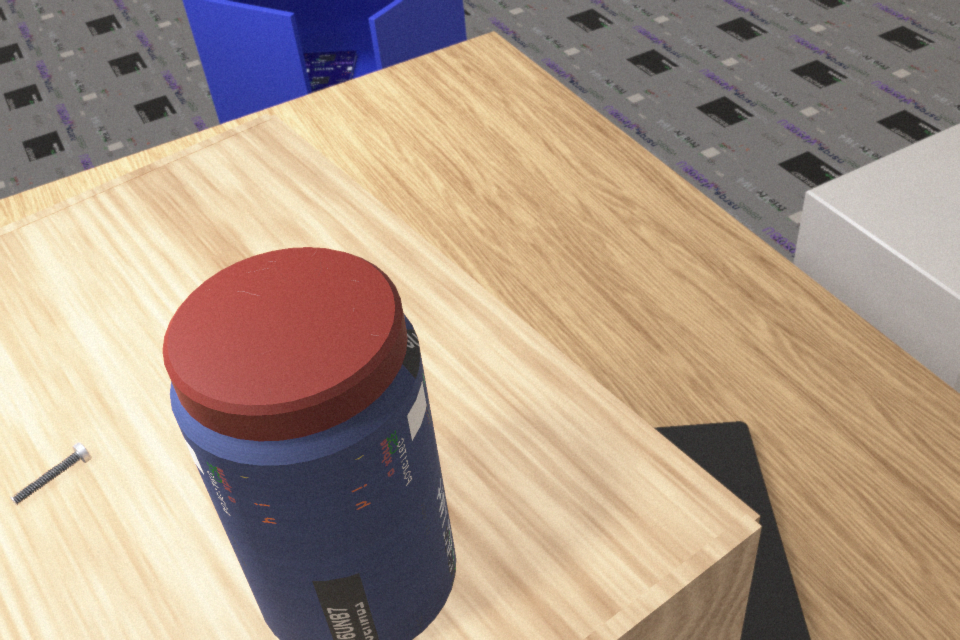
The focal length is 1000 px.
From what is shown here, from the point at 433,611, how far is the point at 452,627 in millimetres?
13

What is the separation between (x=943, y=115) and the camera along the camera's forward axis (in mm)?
3158

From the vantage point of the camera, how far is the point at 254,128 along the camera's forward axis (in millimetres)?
644

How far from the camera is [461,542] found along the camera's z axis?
402 mm

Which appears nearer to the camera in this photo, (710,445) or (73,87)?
(710,445)

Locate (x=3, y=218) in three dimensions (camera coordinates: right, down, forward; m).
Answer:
(-0.776, -0.165, 1.630)

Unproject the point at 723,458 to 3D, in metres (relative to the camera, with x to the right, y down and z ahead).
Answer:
(0.279, 0.158, 1.145)

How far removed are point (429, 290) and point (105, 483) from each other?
0.180m

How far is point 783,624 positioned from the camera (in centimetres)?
99.1

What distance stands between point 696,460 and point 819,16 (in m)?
3.011

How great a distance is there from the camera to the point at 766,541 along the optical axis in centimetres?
106.1

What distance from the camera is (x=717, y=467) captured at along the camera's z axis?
3.728 ft

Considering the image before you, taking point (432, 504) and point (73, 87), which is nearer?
point (432, 504)

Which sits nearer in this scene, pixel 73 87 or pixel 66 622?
pixel 66 622

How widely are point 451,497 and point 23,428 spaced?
209mm

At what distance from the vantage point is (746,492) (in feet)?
3.636

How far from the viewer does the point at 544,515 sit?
409 millimetres
